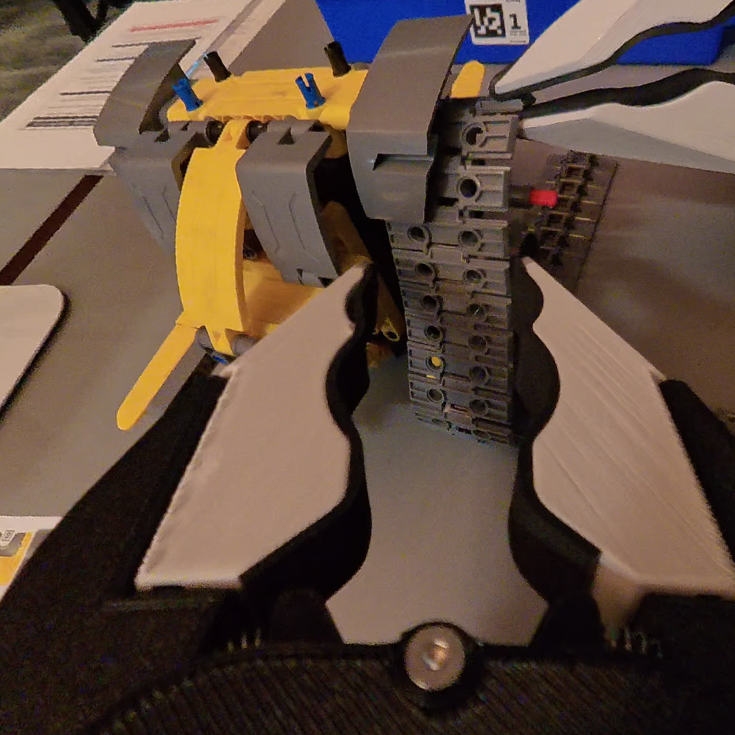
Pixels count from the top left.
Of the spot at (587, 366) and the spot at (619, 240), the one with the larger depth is the spot at (619, 240).
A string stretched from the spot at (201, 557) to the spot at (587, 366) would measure 6.9 centimetres.
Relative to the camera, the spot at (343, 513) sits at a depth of 7.4 centimetres.
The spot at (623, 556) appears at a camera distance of 6.4 centimetres.
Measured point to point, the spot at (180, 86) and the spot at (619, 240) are 19.3 centimetres apart.
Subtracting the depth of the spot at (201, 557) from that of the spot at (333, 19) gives 29.7 centimetres.
